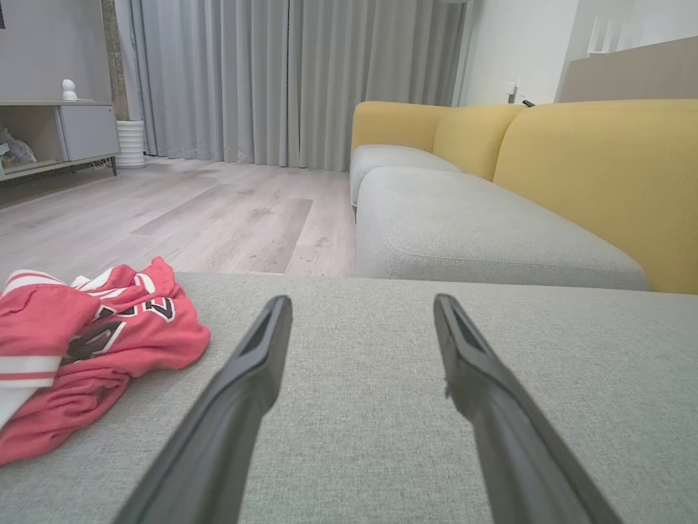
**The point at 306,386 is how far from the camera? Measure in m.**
~0.25 m.

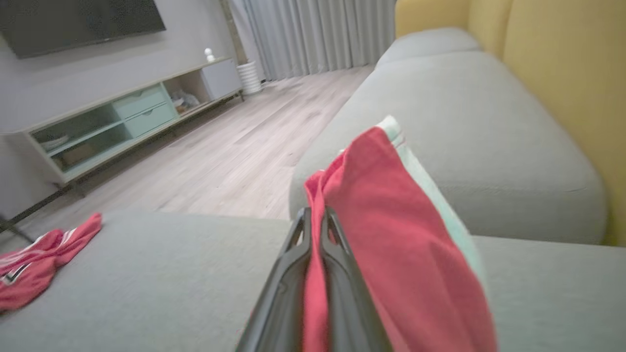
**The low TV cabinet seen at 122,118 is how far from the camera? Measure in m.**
~1.75 m.

